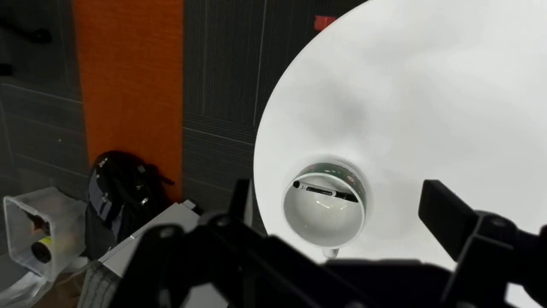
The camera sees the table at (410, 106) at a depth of 43.9 centimetres.
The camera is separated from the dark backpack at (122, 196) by 149.0 centimetres.
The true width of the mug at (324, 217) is 11.4 centimetres.
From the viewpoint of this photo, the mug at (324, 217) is 50.8 centimetres away.
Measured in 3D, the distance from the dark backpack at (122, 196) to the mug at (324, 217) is 127.8 centimetres.
